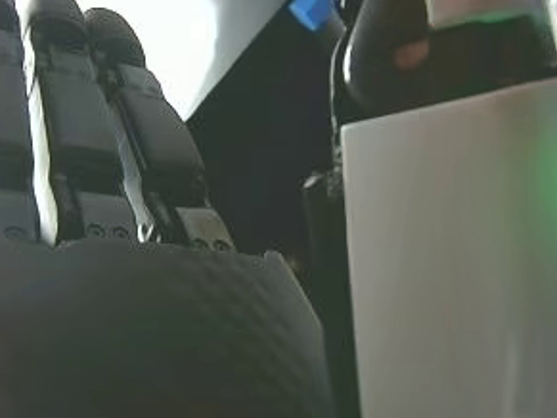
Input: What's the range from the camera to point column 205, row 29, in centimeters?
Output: around 49.5 cm
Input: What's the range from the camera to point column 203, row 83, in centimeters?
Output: around 52.4 cm
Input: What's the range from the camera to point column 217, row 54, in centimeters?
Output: around 51.6 cm
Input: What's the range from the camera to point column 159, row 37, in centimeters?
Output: around 46.7 cm
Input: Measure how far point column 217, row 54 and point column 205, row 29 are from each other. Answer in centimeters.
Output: around 2.7 cm
